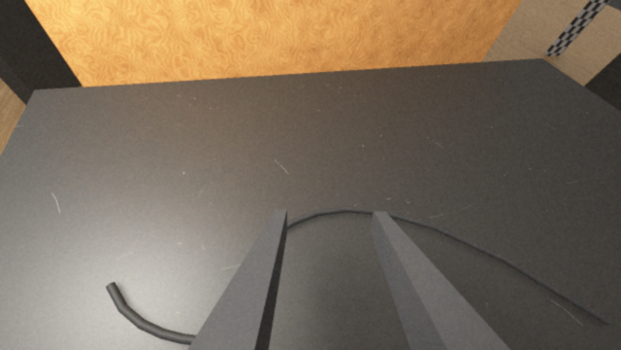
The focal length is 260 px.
Input: Along the viewing direction, how far away is the point at (440, 191) (m)? Number only.
Output: 0.234
Input: Along the viewing direction, how far away is the point at (571, 161) (m)? Number only.
Output: 0.279
Input: Along the viewing direction, how far away is the point at (520, 195) (m)? Number only.
Output: 0.241
Input: Along the viewing direction, how far away is the point at (334, 227) (m)? Number only.
Output: 0.199
Input: Along the viewing direction, how far away is the point at (598, 255) (m)? Number only.
Output: 0.212
